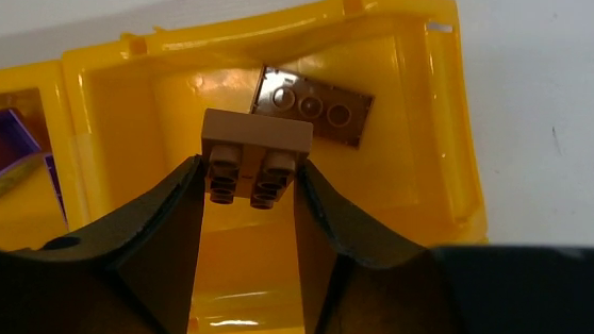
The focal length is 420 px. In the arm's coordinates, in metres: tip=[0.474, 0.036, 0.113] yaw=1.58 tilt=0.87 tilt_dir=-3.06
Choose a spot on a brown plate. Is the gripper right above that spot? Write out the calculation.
Brown plate: at (312, 106)
Where the gripper would land: (249, 165)
Offset right in the picture ≈ 0.023 m
Offset up in the picture ≈ 0.022 m
Picture right, in the arm's axes = (cos(yaw), sin(yaw)) = (cos(1.58), sin(1.58)) = (-0.009, 1.000)
Picture up, in the arm's axes = (-sin(yaw), cos(yaw)) = (-1.000, -0.009)
Move = offset right × picture right + offset up × picture up = 0.023 × (-0.009, 1.000) + 0.022 × (-1.000, -0.009) = (-0.022, 0.023) m
Target = tip + move = (0.474, 0.036) + (-0.022, 0.023) = (0.452, 0.059) m
Length of the move = √((-0.022)² + 0.023²) = 0.032 m
Lined up (within 0.02 m)? 0.032 ≥ 0.02, so no
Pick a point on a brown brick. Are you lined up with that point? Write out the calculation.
Brown brick: at (256, 148)
Where the gripper would land: (249, 165)
Offset right in the picture ≈ 0.006 m
Offset up in the picture ≈ 0.009 m
Picture right, in the arm's axes = (cos(yaw), sin(yaw)) = (cos(1.58), sin(1.58)) = (-0.009, 1.000)
Picture up, in the arm's axes = (-sin(yaw), cos(yaw)) = (-1.000, -0.009)
Move = offset right × picture right + offset up × picture up = 0.006 × (-0.009, 1.000) + 0.009 × (-1.000, -0.009) = (-0.009, 0.006) m
Target = tip + move = (0.474, 0.036) + (-0.009, 0.006) = (0.465, 0.042) m
Length of the move = √((-0.009)² + 0.006²) = 0.011 m
Lined up (within 0.02 m)? 0.011 < 0.02, so yes
